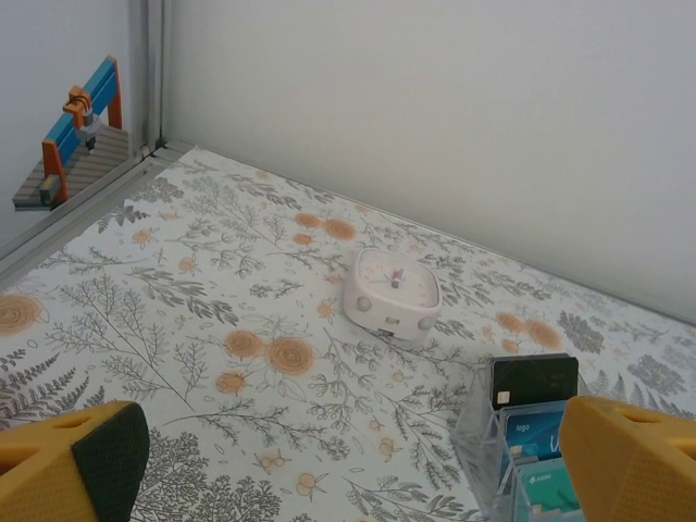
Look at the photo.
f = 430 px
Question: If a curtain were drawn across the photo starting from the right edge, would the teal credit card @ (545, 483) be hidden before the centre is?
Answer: yes

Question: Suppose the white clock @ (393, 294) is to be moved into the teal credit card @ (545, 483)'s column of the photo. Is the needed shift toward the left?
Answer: no

